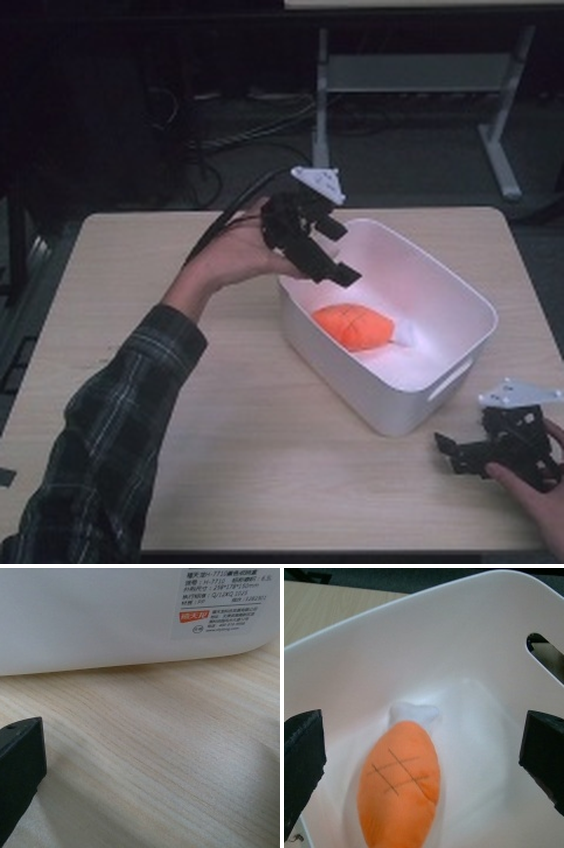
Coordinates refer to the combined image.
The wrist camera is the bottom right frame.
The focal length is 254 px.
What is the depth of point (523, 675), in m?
0.266
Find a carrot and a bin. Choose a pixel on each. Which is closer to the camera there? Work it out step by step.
Carrot: at (401, 787), depth ≈ 21.2 cm
Bin: at (479, 621), depth ≈ 25.8 cm
Comparison: 21.2 < 25.8
Closer: carrot
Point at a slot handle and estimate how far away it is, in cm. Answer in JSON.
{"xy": [562, 667], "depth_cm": 32.0}
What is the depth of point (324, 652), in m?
0.190
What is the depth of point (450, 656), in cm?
29.1
